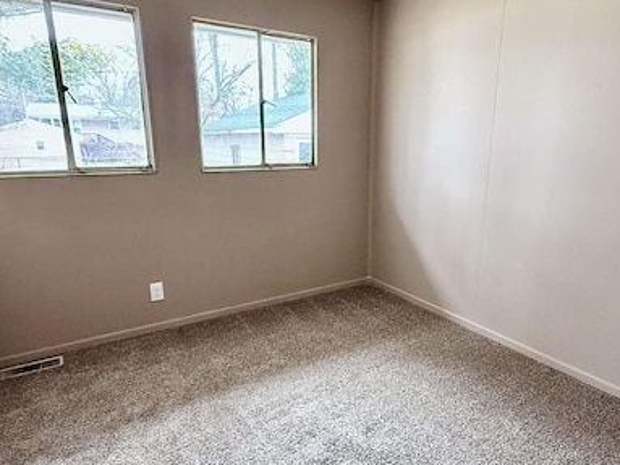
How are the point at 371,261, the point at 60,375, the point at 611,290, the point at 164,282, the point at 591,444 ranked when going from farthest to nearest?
the point at 371,261 → the point at 164,282 → the point at 60,375 → the point at 611,290 → the point at 591,444

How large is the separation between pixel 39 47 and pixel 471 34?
2465 millimetres

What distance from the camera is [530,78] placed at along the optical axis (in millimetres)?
2250

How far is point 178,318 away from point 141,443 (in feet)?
3.94

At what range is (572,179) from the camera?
82.4 inches

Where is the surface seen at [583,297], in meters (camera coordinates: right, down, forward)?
(1.50, 0.35, 2.09)

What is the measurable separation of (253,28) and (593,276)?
103 inches

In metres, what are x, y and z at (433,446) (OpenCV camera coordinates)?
(0.55, 0.94, 1.73)

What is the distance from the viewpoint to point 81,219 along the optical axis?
8.51 feet

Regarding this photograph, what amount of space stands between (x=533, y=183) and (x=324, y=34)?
1.88 meters

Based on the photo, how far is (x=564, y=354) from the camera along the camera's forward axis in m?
2.21

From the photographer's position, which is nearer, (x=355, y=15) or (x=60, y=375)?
(x=60, y=375)

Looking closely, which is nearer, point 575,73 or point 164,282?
point 575,73

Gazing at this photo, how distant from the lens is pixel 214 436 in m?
1.87

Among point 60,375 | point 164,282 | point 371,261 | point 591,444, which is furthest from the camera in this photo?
point 371,261

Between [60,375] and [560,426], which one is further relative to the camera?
[60,375]

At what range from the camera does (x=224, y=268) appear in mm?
3090

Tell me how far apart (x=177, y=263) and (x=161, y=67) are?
1.24 meters

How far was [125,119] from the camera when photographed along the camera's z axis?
2.63 m

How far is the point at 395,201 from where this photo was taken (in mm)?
3362

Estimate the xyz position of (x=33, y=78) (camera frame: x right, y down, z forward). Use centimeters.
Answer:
(-145, -81, 238)

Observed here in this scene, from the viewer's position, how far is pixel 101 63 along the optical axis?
8.31 feet

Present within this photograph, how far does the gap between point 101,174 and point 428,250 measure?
225 cm
